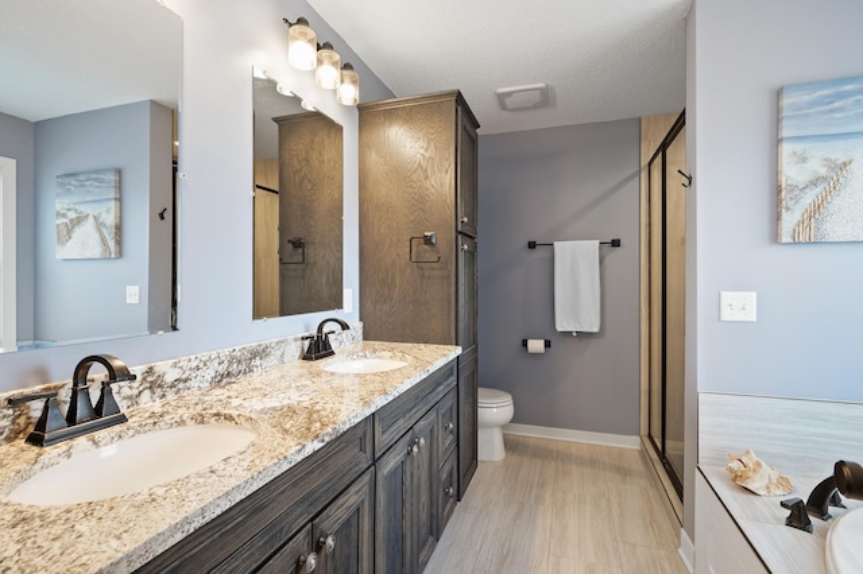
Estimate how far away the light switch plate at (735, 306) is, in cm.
162.9
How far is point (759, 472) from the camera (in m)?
1.398
